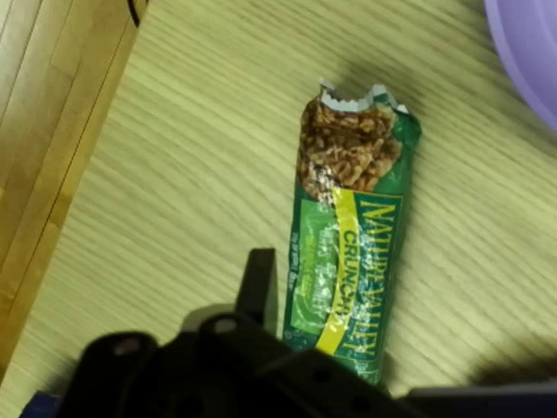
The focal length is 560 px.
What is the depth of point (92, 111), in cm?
110.7
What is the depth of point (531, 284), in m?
0.21
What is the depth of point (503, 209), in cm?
20.4
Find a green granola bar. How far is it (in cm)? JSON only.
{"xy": [359, 133], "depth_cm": 19.1}
